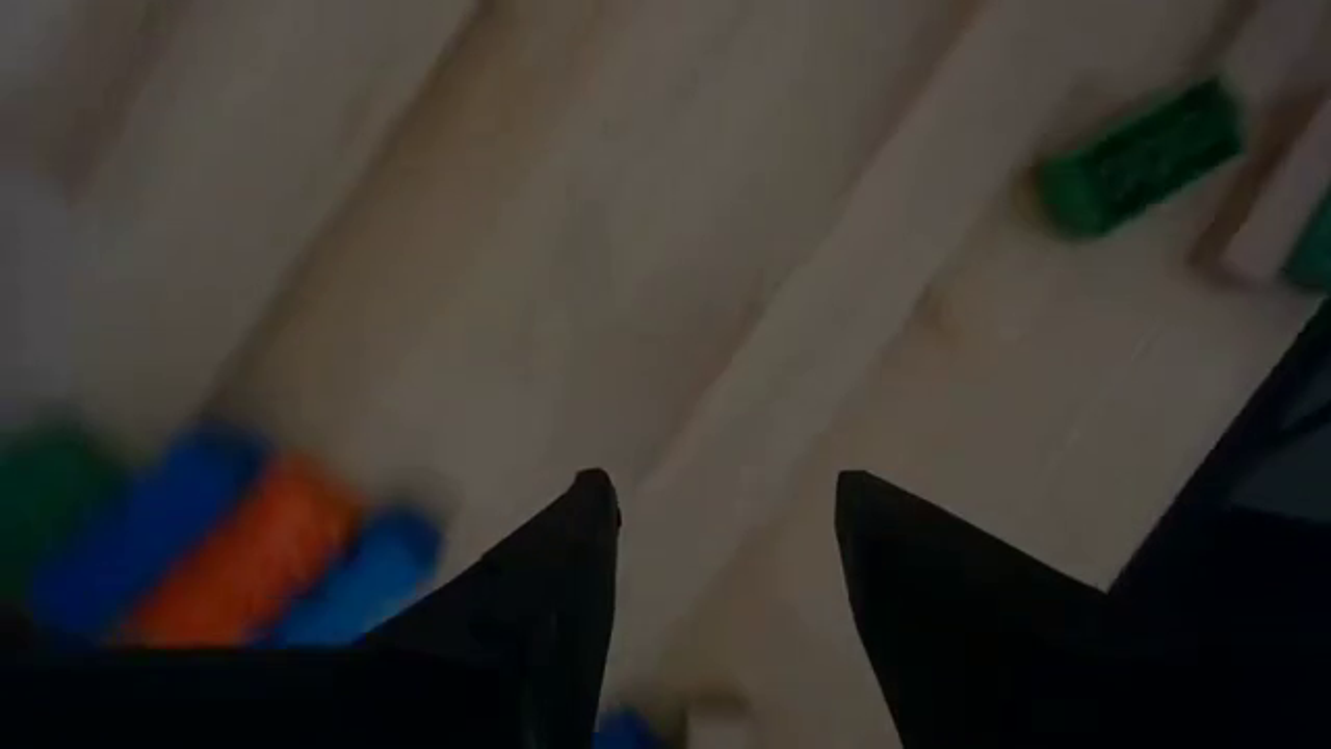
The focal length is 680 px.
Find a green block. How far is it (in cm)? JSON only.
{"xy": [1144, 152], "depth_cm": 23.6}
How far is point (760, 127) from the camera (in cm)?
23.6
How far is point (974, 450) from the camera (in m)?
0.27
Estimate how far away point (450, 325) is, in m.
0.23
